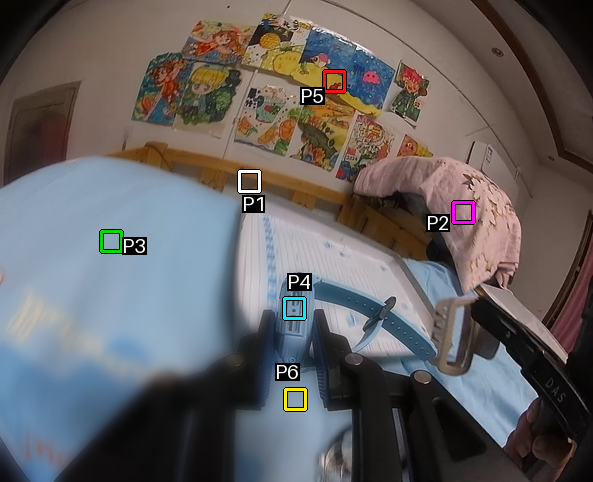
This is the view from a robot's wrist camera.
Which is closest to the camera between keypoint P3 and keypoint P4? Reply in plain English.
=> I'd say keypoint P4.
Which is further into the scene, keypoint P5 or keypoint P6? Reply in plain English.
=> Keypoint P5 is more distant.
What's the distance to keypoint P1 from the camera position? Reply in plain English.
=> The depth is 102.3 cm.
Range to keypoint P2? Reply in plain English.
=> About 51.6 cm.
